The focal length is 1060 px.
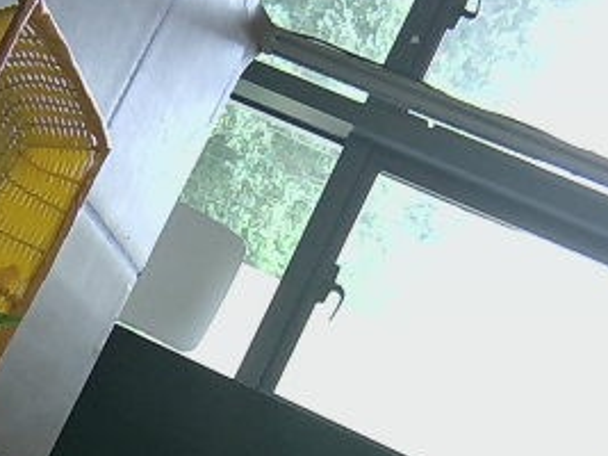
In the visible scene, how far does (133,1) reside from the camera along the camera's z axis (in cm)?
103.0

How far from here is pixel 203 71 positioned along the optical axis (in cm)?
135.9

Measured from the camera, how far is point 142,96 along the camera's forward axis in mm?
1167

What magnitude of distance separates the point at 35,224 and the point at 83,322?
41.9 cm

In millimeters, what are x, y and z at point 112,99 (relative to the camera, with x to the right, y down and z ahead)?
(-195, -131, 1084)

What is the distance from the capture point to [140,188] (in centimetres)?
129.5

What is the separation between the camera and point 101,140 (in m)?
0.91

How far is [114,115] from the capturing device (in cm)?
111.0

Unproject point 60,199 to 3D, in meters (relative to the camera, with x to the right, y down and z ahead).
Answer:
(-0.211, -0.025, 0.911)

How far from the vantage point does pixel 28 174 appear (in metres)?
0.90

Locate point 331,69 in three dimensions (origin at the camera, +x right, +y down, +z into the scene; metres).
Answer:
(0.036, -0.217, 1.508)

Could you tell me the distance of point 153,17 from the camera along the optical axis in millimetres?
1104

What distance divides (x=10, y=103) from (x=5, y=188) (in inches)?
3.53

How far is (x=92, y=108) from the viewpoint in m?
0.84
